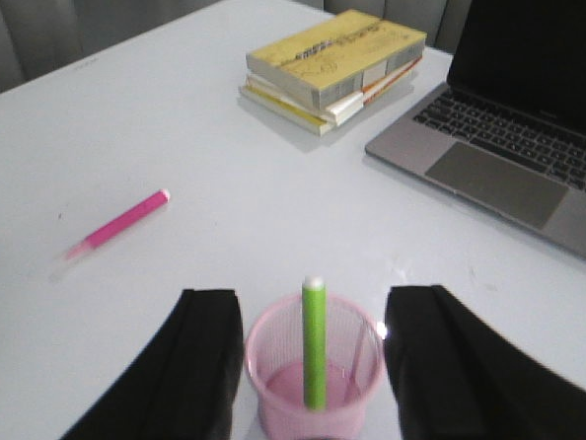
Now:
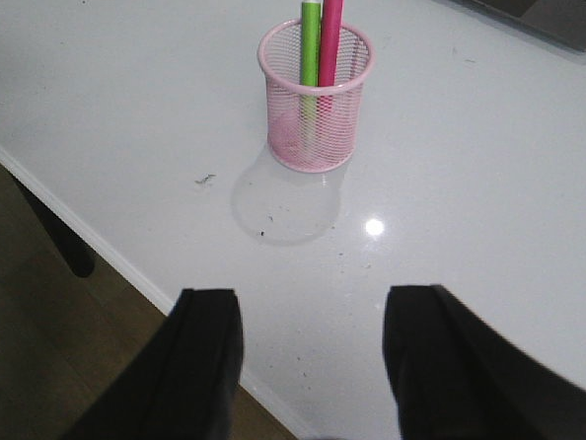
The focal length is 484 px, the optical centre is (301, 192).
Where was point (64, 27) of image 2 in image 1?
[37, 246]
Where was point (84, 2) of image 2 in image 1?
[63, 212]
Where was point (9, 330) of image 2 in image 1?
out of view
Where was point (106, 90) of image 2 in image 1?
[73, 338]
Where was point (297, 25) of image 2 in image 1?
[296, 299]
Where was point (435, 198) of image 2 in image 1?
out of view
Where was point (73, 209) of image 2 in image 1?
out of view
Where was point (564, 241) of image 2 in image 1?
out of view
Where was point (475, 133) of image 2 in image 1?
hidden
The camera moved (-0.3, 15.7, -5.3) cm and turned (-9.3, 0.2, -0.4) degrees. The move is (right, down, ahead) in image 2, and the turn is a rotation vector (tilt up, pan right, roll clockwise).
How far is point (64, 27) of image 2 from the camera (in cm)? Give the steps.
In image 1: (37, 246)
Lens distortion: small
With the camera's turn undone = (37, 246) rotated by (9.3, -0.2, 0.4) degrees = (36, 165)
Disparity in y = 165 - 27 = 138 px
Pixels from centre = 165 - 192 = -27 px
Depth = (focal length * move down - pixels from centre * move ahead) / disparity = (484 * 15.7 - (-27) * (-5.3)) / 138 = (7598.8 - 143.1) / 138 = 7455.7 / 138 = 54.0 cm
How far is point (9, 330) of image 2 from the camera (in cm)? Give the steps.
In image 1: out of view, so can't triangulate
Estimated depth ~ 119.1 cm
